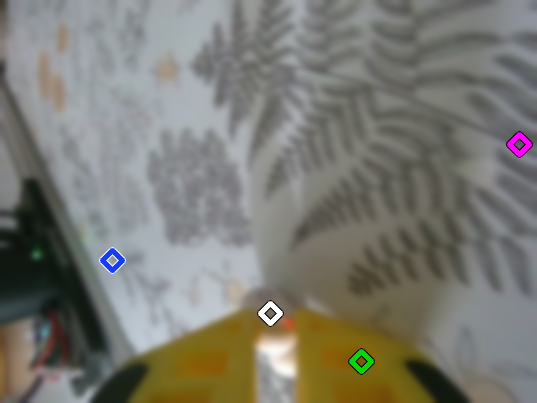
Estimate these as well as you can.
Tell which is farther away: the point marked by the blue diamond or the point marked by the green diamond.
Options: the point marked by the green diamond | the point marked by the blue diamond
the point marked by the blue diamond

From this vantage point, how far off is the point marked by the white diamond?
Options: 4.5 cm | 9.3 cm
9.3 cm

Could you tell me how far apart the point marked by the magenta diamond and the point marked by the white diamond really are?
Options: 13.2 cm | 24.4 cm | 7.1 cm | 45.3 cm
7.1 cm

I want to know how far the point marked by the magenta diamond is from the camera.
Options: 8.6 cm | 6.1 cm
6.1 cm

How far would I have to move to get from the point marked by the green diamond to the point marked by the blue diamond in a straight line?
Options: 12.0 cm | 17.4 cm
17.4 cm

